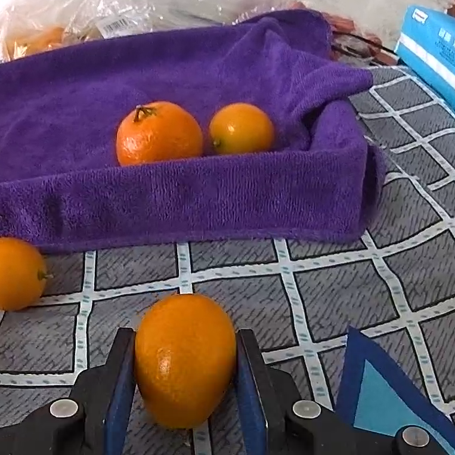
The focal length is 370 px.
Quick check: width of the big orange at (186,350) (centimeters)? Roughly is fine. 3 cm.
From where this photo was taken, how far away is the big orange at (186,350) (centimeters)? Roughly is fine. 10 cm.
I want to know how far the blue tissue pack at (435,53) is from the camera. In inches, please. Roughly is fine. 8 in.
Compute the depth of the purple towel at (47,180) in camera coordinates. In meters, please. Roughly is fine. 0.15 m.
